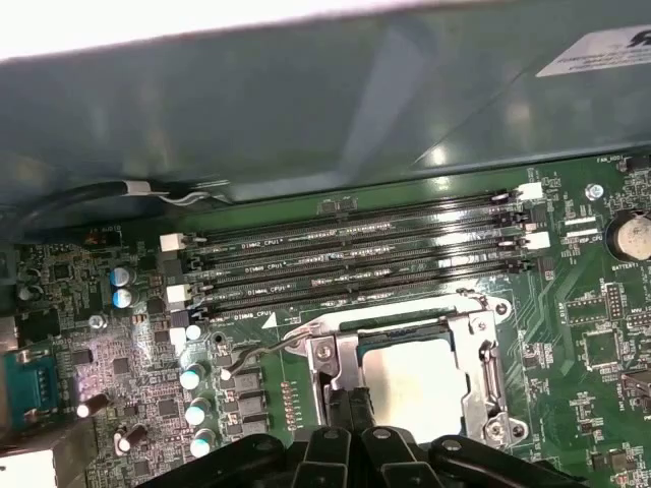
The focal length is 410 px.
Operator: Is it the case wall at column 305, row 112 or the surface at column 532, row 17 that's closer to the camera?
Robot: the surface at column 532, row 17
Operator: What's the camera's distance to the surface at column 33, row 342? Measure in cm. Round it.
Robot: about 15 centimetres
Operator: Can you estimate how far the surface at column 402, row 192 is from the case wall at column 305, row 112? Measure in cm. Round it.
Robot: about 10 centimetres
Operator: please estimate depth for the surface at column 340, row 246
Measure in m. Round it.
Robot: about 0.18 metres
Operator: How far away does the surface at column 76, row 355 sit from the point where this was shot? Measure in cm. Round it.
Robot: about 17 centimetres
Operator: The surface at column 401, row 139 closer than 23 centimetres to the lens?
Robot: yes
